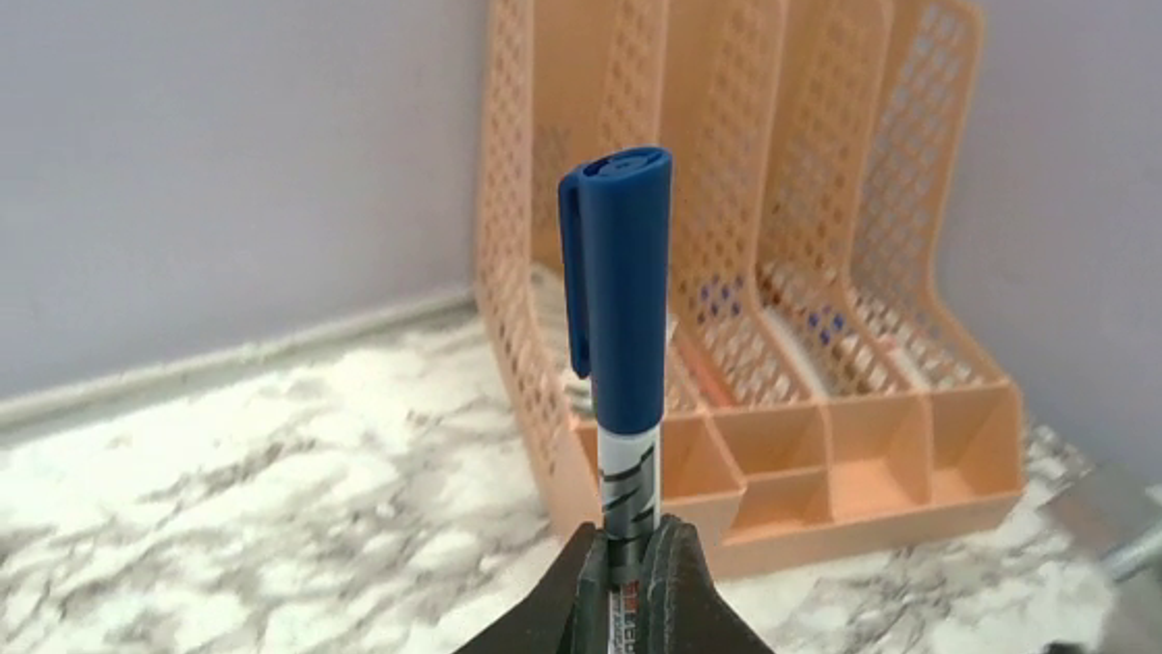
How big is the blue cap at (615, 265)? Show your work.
Physical size ≈ 4.1 cm
Endpoints: (615, 154), (615, 432)
Size in pixels = 432 - 154 = 278 px
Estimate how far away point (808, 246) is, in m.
0.655
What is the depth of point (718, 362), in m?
0.631
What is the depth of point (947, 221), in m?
0.745
